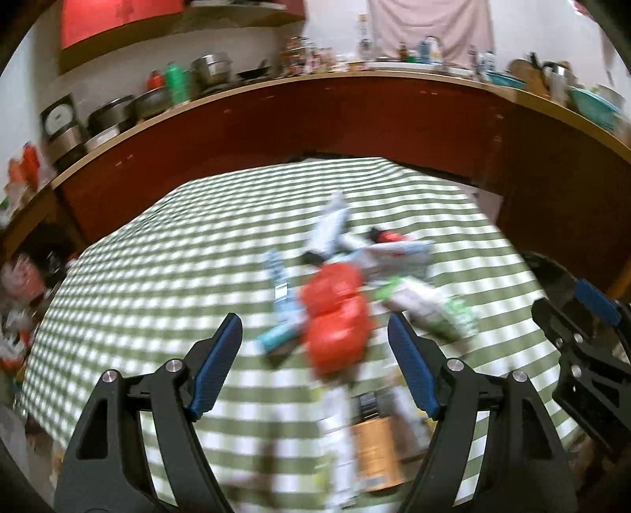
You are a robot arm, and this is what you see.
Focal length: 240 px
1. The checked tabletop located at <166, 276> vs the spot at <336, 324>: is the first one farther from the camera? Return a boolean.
true
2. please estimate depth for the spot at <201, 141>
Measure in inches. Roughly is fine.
46 in
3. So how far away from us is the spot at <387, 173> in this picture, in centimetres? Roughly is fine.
41 cm
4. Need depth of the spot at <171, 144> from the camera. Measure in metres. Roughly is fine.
1.02 m
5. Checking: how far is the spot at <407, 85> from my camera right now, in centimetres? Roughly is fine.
124 cm
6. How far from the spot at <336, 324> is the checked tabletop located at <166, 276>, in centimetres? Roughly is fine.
24 cm
